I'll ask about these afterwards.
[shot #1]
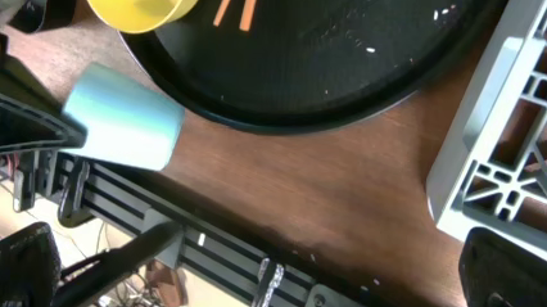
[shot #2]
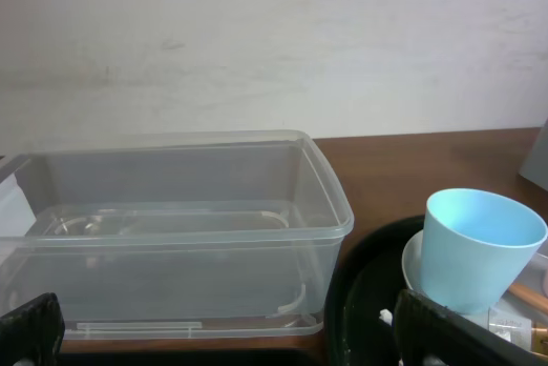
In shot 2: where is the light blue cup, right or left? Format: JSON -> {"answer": "right"}
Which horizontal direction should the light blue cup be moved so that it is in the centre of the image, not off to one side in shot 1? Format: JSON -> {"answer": "right"}
